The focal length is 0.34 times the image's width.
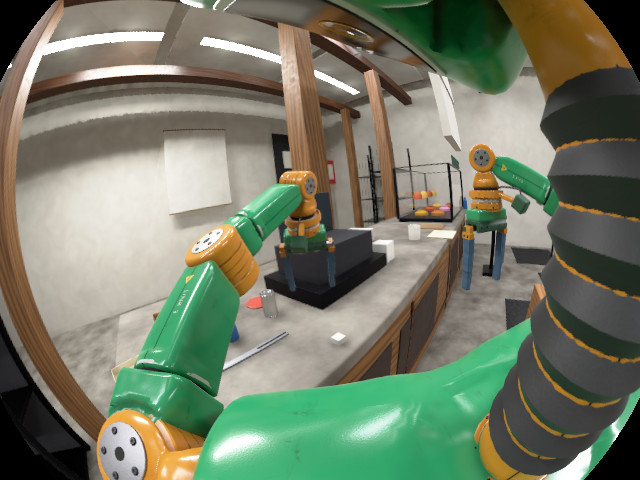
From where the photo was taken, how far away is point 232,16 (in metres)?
1.49

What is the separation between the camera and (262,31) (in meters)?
1.95

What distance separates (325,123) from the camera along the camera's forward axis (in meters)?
6.28

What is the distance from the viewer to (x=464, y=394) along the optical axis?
0.06m

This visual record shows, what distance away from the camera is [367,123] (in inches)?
212.05

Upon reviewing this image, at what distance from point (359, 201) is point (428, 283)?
3734 mm

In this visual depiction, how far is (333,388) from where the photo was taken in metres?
0.09

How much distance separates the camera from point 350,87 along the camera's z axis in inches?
161.58

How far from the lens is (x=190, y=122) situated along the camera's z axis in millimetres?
3357

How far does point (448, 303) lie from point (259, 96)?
5819 mm

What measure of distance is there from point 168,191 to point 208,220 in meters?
1.04

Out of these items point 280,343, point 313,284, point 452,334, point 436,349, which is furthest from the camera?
point 452,334

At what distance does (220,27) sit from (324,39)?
56.81 inches

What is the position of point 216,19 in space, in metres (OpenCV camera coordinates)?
(-1.314, -2.800, 1.449)

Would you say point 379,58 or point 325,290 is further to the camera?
point 379,58

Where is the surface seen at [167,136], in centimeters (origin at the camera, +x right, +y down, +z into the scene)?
(-280.5, -190.4, 293.6)

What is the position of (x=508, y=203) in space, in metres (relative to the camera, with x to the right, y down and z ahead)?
(4.222, -0.818, 3.463)

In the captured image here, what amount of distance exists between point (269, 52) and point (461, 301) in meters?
4.62

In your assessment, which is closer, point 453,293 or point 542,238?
point 453,293

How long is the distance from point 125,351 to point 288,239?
2.567ft

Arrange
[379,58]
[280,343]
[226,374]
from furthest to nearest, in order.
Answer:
[379,58] → [280,343] → [226,374]

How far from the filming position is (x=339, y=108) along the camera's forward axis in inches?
186.06

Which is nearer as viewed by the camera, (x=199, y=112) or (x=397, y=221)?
(x=397, y=221)
